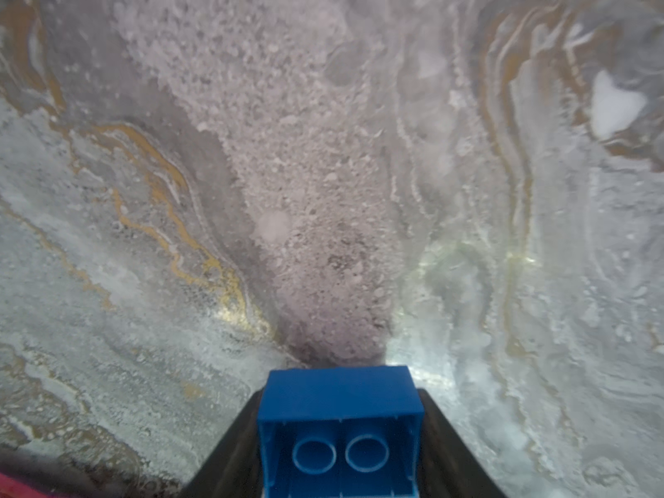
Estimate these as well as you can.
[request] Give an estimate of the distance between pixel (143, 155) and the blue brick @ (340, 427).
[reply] roughly 10.5 cm
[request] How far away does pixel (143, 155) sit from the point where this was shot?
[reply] It's 9.7 cm away.
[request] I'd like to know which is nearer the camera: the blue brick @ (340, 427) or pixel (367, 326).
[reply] The blue brick @ (340, 427) is in front.
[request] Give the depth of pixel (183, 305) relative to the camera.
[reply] Estimated at 11.1 cm.
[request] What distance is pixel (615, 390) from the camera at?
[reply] The camera is 12.3 cm from pixel (615, 390).
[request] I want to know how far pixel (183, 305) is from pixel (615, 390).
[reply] Straight line: 19.1 cm.
